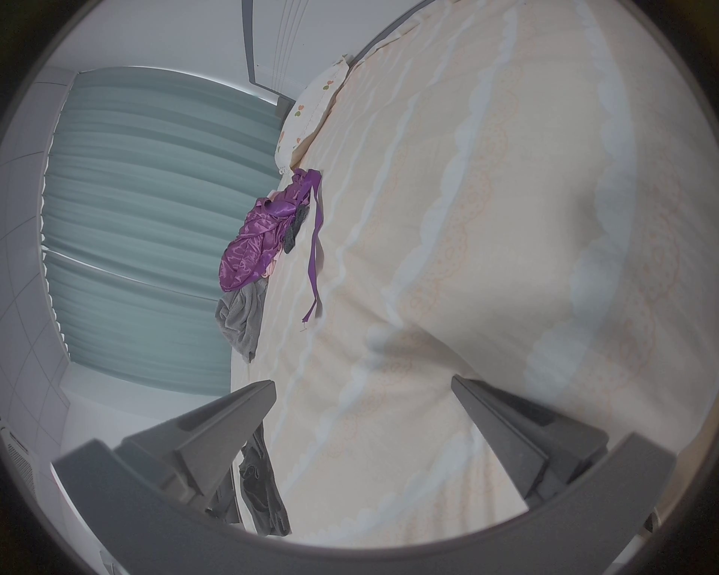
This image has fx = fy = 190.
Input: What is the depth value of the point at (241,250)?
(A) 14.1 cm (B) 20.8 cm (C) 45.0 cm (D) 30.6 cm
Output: C
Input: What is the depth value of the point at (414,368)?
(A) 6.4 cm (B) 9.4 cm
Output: B
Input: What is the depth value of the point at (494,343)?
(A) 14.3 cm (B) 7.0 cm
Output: B
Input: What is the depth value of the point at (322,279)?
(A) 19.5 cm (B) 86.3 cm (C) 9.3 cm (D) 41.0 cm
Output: A
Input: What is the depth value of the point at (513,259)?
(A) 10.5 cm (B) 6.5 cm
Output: B
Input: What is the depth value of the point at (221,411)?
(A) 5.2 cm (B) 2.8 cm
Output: A
